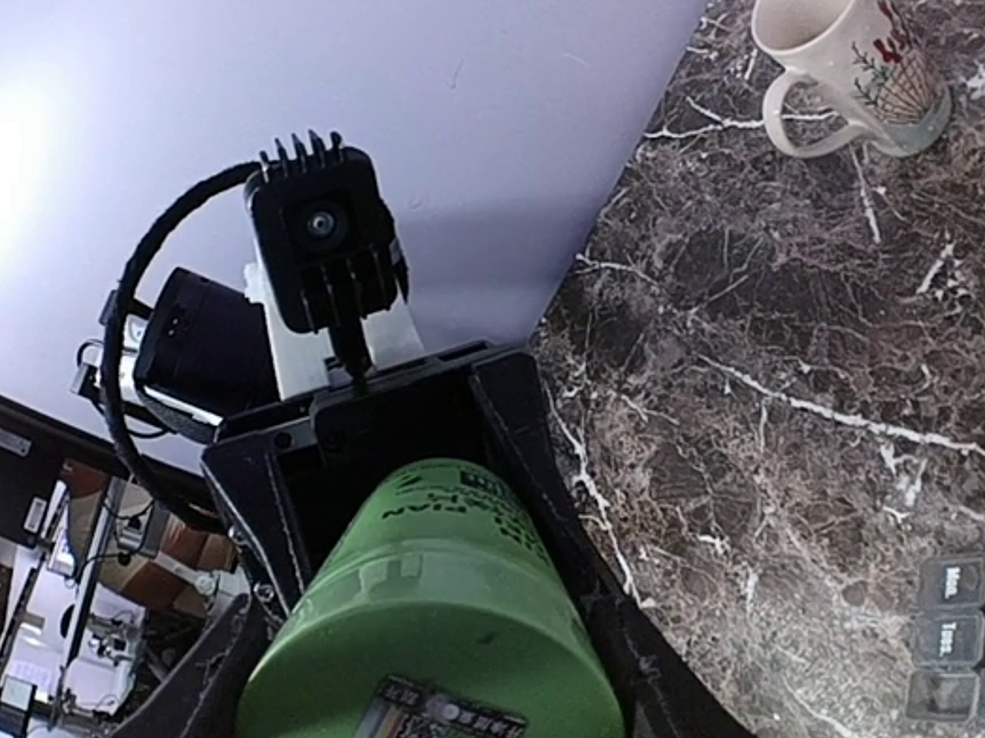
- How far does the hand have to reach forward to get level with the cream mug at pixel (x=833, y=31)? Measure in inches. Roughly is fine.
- Something like 11 in.
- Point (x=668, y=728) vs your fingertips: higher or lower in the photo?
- Point (x=668, y=728) is lower in the photo.
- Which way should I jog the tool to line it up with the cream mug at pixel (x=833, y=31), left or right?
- Right, as far as I can tell.
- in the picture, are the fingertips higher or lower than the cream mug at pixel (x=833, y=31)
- In the picture, the fingertips appear lower than the cream mug at pixel (x=833, y=31).
